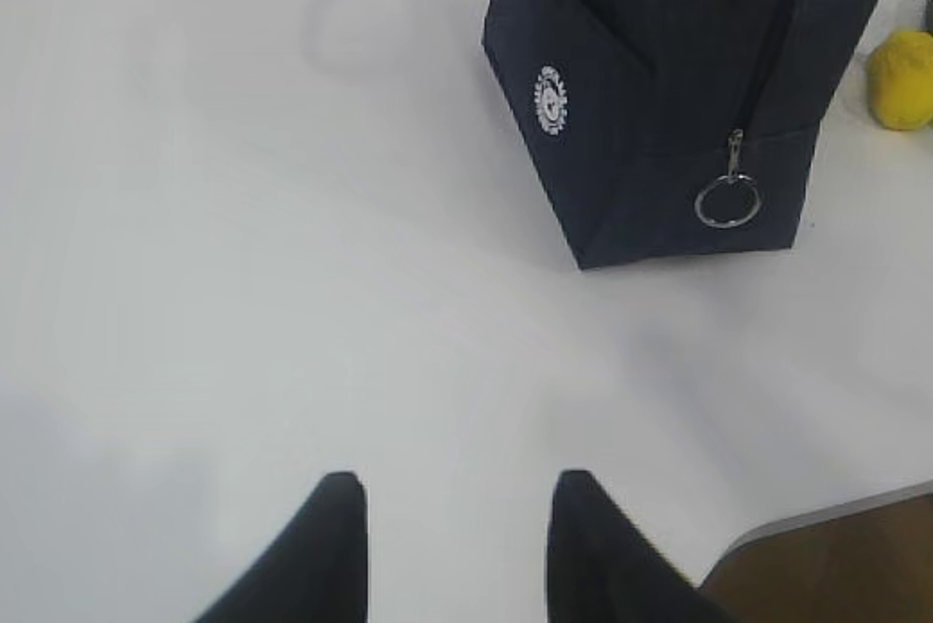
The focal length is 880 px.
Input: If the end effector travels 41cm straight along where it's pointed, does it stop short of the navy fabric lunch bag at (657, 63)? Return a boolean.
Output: False
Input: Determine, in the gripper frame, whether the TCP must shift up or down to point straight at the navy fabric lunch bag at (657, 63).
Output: Up
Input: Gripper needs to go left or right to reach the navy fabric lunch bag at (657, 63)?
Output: Right
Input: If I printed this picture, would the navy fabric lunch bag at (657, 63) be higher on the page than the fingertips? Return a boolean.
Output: True
